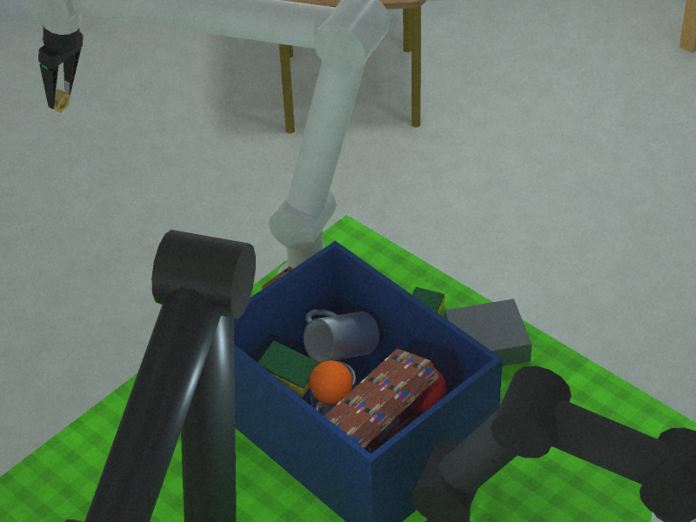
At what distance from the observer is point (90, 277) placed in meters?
4.06

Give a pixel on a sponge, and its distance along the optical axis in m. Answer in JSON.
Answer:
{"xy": [289, 367], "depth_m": 2.523}

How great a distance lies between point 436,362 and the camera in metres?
2.57

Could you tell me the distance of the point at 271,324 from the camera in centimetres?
261.2

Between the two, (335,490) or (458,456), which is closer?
(458,456)

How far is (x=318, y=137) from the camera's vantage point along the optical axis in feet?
8.30

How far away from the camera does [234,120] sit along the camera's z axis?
4529 millimetres

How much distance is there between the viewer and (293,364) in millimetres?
2528

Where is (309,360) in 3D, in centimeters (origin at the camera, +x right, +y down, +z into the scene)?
(-6.6, 17.0, 253.7)

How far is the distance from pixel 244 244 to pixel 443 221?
7.381 feet

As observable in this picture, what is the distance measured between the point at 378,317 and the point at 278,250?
149.1 centimetres

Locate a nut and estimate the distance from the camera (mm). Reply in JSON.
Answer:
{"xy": [61, 101], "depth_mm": 2806}

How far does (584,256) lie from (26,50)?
1.97 meters

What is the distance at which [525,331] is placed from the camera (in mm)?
2706

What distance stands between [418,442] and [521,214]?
1905 millimetres

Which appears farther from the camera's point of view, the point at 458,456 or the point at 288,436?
the point at 288,436

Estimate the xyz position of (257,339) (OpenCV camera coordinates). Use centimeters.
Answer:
(-15.9, 13.8, 260.6)

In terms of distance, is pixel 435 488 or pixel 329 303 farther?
pixel 329 303

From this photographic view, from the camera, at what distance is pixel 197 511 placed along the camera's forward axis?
2161mm
